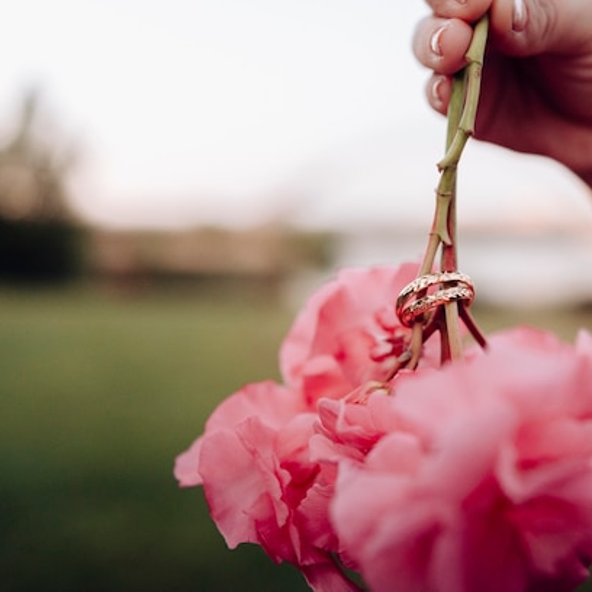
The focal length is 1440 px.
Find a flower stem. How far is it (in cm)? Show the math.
Position in the image: (449, 198)
Opposite edges: (443, 360), (486, 15)
Size in the image = √((486 − 443)² + (360 − 15)²) = 348 px
Actual size ≈ 8.8 cm
Depth = focal length × actual size / size in the image = 1440 × 8.8 / 348 = 36.4 cm
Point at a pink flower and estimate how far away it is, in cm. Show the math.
Position in the image: (347, 333)
Opposite edges: (298, 389), (407, 264)
Size in the image = √((407 − 298)² + (389 − 264)²) = 166 px
Actual size ≈ 4.5 cm
Depth = focal length × actual size / size in the image = 1440 × 4.5 / 166 = 39.0 cm
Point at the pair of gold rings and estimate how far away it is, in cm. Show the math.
Position in the image: (436, 299)
Opposite edges: (396, 309), (472, 280)
Size in the image = √((472 − 396)² + (309 − 280)²) = 81 px
Actual size ≈ 2.0 cm
Depth = focal length × actual size / size in the image = 1440 × 2.0 / 81 = 35.6 cm
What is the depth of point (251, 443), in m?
0.361
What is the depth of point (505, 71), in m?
0.523
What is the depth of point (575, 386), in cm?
31.4
